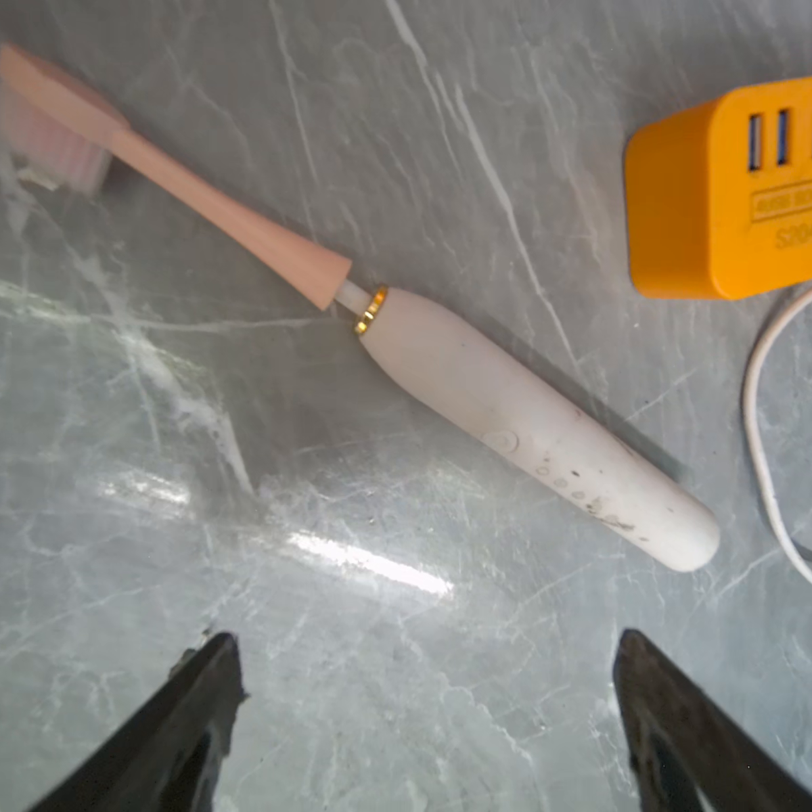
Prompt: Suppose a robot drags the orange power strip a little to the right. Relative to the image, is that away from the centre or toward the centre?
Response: away from the centre

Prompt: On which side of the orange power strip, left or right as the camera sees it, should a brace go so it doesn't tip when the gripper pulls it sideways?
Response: left

